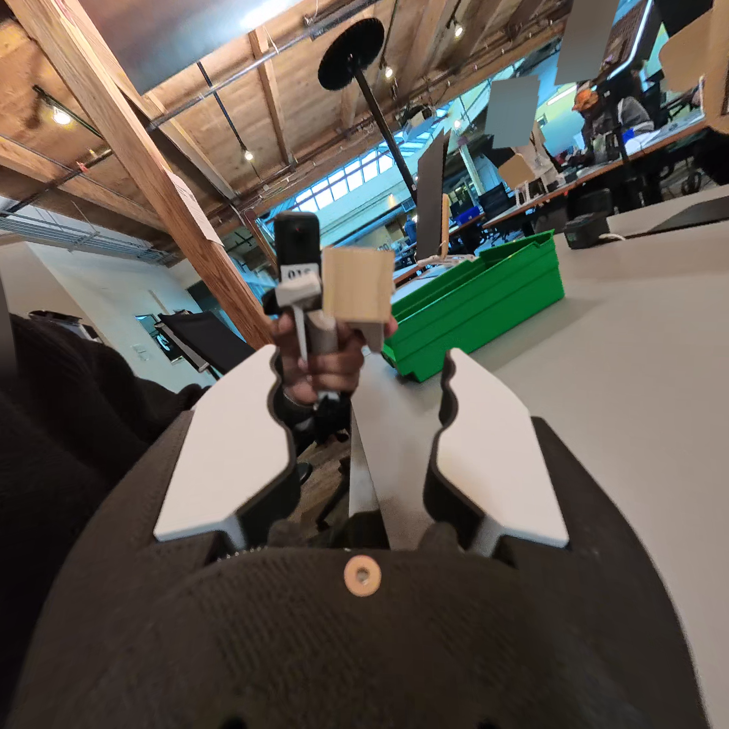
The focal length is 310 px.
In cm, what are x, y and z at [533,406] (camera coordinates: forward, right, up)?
(29.4, 16.2, -4.1)

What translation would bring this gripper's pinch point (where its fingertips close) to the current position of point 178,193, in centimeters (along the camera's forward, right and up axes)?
(152.6, -101.5, 92.8)

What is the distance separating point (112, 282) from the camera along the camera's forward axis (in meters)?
4.151

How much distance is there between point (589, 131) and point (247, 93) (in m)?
3.875

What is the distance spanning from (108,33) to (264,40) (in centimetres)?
181.0

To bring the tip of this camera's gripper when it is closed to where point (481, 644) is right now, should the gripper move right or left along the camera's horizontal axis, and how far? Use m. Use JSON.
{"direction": "right", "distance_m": 0.017}

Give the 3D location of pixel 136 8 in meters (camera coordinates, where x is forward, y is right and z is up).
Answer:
(1.657, -1.236, 1.929)

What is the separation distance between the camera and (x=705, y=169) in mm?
1487

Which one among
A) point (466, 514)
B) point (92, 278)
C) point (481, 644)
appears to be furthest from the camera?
point (92, 278)

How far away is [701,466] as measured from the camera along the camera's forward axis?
0.573 feet

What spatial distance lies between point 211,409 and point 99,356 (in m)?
0.372

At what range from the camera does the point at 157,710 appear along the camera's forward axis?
38 mm

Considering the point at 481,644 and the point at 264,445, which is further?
the point at 264,445

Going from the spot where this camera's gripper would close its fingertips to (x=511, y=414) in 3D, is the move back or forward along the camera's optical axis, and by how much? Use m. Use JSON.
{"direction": "back", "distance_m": 0.055}

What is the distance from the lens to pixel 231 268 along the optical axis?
72.06 inches

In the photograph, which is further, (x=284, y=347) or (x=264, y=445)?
(x=284, y=347)

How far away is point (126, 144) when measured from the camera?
1.608 m

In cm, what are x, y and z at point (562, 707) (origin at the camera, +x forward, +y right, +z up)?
(3.8, 2.5, -4.3)

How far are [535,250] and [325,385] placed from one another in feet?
1.223

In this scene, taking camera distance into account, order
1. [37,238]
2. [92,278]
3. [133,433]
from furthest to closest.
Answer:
[92,278] > [37,238] > [133,433]

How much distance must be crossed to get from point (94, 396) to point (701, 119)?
2254mm

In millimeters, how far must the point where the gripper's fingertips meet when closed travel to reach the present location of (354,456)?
351

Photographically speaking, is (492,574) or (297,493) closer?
(492,574)

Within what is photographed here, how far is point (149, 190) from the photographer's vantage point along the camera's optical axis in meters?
1.669

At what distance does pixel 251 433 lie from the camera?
82mm

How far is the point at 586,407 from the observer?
0.844ft

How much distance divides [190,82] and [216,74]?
0.301 m
